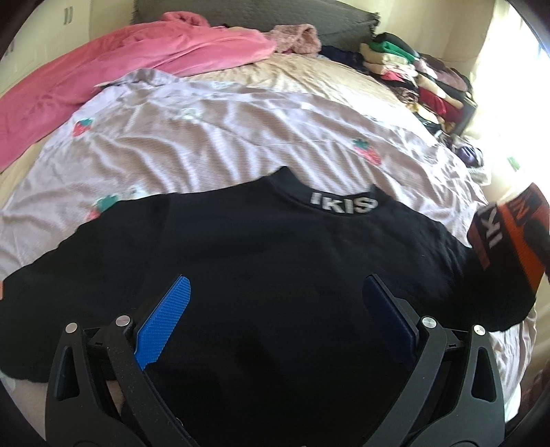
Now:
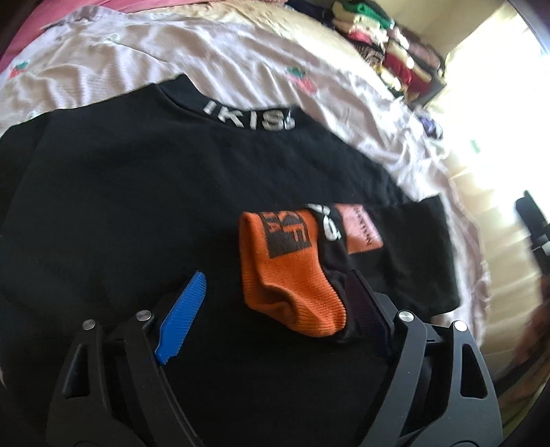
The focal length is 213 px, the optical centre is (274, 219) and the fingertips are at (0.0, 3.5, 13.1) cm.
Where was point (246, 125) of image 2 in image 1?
[344, 211]
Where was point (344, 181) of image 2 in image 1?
[415, 245]
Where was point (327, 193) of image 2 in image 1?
[405, 258]
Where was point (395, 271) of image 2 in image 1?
[458, 314]
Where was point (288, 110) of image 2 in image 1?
[370, 192]
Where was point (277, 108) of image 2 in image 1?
[363, 191]
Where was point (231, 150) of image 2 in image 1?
[339, 235]
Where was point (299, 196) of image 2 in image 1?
[387, 264]
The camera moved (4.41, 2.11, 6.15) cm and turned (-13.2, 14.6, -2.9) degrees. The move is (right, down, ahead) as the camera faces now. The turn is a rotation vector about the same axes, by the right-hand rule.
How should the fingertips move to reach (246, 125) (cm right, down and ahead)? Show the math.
Match in image 1: (344, 211)
Lens distortion: too large to triangulate
Depth by eye: about 17.1 cm
Right of the camera: about -2.4 cm
Down from the camera: about -8.2 cm
From the fingertips = (right, down, depth) - fingertips = (-2.4, -8.2, 17.1) - (0.0, 3.5, 13.1) = (-2.4, -11.7, 4.0) cm
Would the fingertips close on that exact spot? no
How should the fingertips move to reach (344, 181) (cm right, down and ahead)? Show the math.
Match in image 1: (415, 245)
Lens distortion: too large to triangulate
Depth by eye: about 19.4 cm
Right of the camera: about 6.7 cm
Down from the camera: about -3.7 cm
From the fingertips = (right, down, depth) - fingertips = (6.7, -3.7, 19.4) - (0.0, 3.5, 13.1) = (6.7, -7.2, 6.3) cm
Would the fingertips close on that exact spot? no
